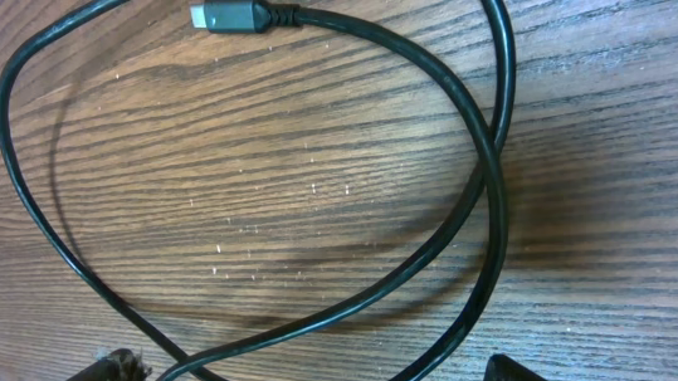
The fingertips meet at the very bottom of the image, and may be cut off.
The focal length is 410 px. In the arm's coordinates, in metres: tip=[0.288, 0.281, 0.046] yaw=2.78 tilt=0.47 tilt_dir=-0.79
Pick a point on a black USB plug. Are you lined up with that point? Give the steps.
Black USB plug: pixel (253, 23)
Spot straight below the gripper: (368, 309)
Offset right in the image ≈ -0.047 m
Offset up in the image ≈ 0.089 m
Image right, in the arm's axes = (cos(yaw), sin(yaw)) = (cos(2.78), sin(2.78)) = (-0.935, 0.354)
Image up, in the arm's axes = (-sin(yaw), cos(yaw)) = (-0.354, -0.935)
Move = offset right · image right + offset up · image up = -0.047 · (-0.935, 0.354) + 0.089 · (-0.354, -0.935) = (0.012, -0.100) m
New position = tip + move = (0.288, 0.281) + (0.012, -0.100) = (0.300, 0.181) m
Distance to move = √(0.012² + (-0.100)²) = 0.101 m
Lined up (within 0.02 m)? 0.101 ≥ 0.02, so no
